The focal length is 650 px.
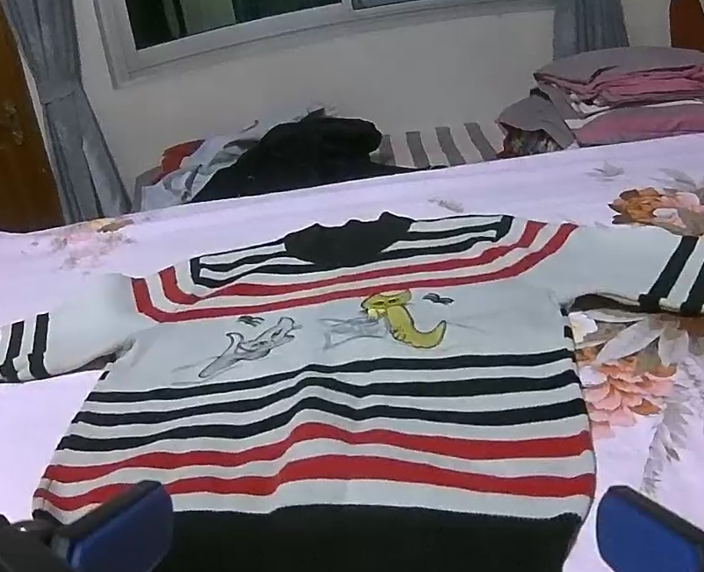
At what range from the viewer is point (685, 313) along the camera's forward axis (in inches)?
20.97

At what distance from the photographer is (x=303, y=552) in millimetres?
383

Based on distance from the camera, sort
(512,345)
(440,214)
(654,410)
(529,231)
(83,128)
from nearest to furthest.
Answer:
(654,410)
(512,345)
(529,231)
(440,214)
(83,128)

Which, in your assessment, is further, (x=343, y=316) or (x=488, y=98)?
(x=488, y=98)

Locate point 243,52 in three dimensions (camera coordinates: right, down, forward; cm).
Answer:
(-38.6, -82.7, 219.4)

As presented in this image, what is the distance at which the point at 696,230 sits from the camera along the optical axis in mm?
666

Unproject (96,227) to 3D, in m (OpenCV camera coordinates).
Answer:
(-0.417, -0.100, 1.017)

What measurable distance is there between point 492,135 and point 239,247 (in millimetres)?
1416

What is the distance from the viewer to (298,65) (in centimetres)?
220.8

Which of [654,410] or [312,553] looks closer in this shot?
[312,553]

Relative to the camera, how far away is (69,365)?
645 mm

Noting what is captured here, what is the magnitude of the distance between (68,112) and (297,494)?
2146 millimetres

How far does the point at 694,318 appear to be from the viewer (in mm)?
526

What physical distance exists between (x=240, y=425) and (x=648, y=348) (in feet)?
1.118

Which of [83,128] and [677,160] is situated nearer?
[677,160]

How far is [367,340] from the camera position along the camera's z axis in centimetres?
58.5

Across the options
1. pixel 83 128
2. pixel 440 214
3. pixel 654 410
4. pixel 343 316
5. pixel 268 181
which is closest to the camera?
pixel 654 410

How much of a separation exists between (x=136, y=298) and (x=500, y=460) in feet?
1.649

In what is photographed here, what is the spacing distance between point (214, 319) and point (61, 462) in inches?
9.12

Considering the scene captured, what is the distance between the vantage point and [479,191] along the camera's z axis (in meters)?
0.861

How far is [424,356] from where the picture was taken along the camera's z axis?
54.8cm

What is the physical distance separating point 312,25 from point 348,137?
0.649 m

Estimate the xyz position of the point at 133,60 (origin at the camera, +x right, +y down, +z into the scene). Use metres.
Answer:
(-0.808, -0.839, 2.236)
